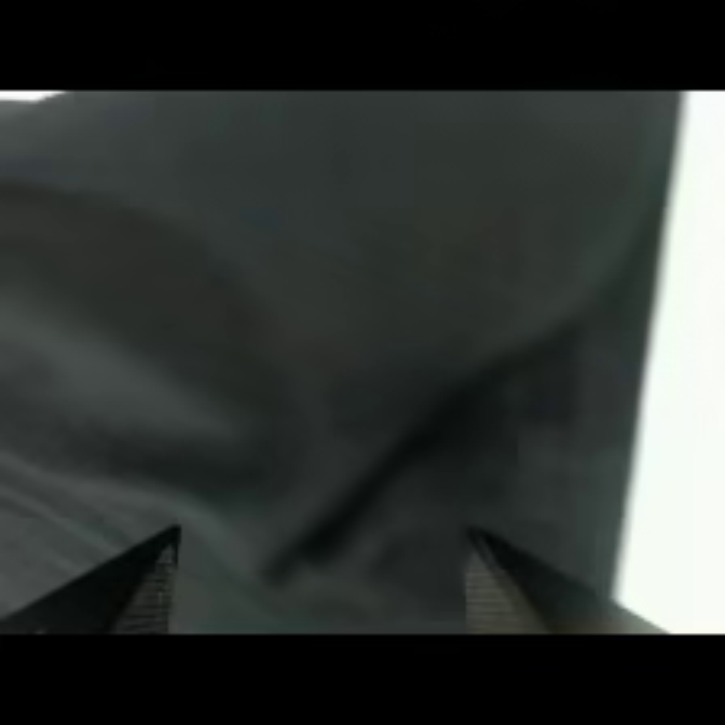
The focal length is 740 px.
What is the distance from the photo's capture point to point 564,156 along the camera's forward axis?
0.498 ft

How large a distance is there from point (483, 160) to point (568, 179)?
18 mm

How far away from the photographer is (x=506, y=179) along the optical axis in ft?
0.53

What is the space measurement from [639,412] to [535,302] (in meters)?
0.04

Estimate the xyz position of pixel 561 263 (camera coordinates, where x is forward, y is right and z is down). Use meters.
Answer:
(0.164, 0.055, -0.031)

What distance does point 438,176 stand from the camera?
0.548 feet

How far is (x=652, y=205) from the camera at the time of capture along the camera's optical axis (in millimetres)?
149

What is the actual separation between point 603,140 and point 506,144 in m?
0.02

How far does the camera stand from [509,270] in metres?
0.17

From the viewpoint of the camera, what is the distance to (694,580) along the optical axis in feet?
0.63

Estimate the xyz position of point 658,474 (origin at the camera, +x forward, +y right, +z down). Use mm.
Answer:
(180, 83, 17)

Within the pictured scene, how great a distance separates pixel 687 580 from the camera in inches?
7.55

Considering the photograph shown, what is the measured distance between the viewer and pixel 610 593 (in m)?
0.21

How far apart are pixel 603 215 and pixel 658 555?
3.61 inches

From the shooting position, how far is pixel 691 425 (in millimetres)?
170

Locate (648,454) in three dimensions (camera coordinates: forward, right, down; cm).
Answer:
(17.9, 8.0, 1.3)

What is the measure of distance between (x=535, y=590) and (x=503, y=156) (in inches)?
3.59

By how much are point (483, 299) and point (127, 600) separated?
105 mm
